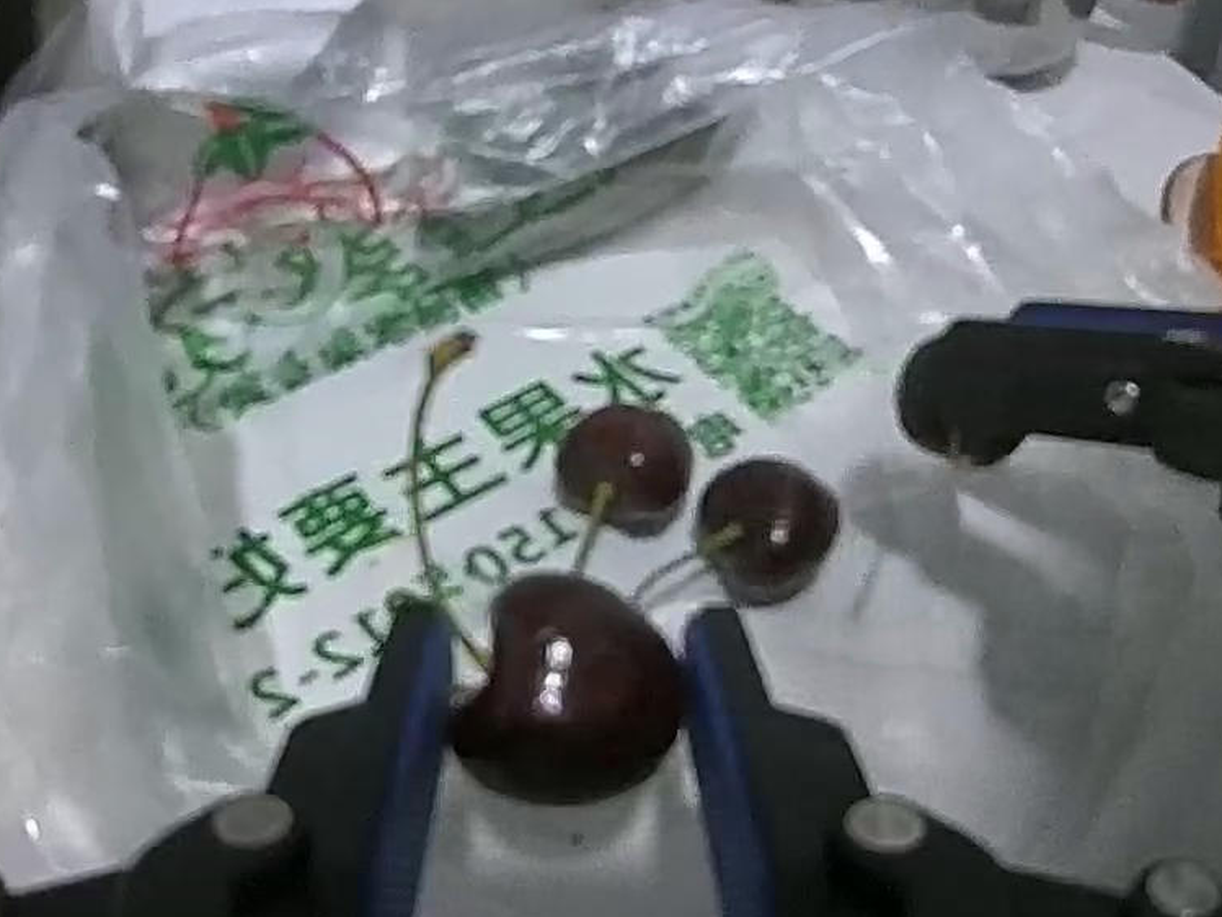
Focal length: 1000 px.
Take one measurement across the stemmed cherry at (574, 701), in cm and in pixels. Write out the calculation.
True size: about 2.6 cm
Endpoints: (539, 804), (612, 591)
Size in pixels = sqrt((612 - 539)^2 + (804 - 591)^2) = 225 px
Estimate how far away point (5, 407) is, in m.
0.119
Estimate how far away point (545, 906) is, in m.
0.149
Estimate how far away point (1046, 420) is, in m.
0.140
